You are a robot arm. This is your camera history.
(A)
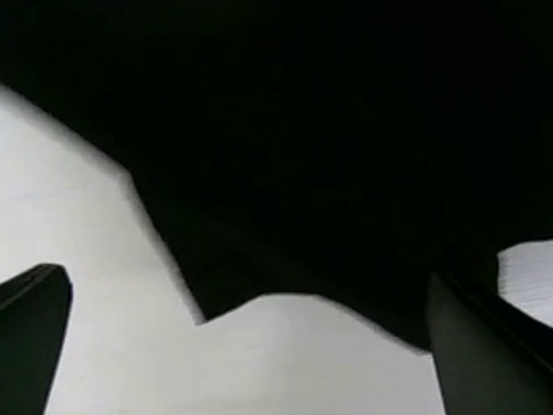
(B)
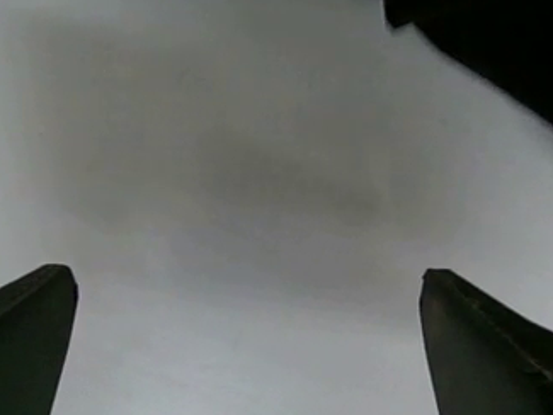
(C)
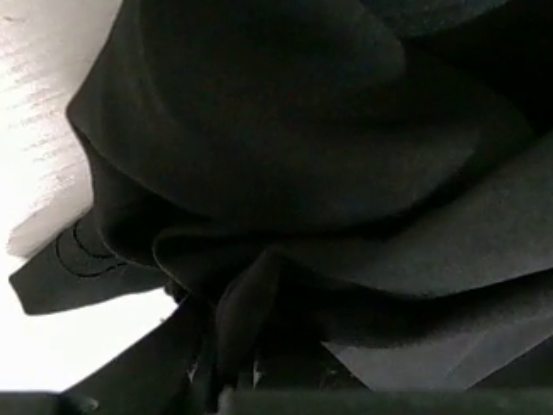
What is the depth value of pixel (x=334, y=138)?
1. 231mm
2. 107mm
2
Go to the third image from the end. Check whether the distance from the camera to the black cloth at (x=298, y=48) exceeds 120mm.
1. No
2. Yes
2
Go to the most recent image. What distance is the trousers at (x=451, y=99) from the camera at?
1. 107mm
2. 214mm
1
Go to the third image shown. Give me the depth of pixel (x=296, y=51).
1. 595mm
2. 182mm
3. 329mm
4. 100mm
4
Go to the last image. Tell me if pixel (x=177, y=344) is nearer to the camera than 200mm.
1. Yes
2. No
1
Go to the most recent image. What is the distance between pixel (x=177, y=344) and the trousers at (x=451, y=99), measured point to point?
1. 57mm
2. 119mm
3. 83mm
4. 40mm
1
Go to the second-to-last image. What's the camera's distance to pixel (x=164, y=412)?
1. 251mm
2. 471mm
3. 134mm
1
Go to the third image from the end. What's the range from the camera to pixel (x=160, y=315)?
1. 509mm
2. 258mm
2
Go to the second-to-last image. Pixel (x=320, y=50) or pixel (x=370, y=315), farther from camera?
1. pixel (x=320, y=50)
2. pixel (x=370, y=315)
2
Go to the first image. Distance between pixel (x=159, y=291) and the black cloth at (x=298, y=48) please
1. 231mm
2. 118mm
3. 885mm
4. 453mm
2
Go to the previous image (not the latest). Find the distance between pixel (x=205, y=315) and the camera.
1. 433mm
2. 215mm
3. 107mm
2
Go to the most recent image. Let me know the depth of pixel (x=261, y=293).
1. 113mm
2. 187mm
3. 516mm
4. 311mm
1
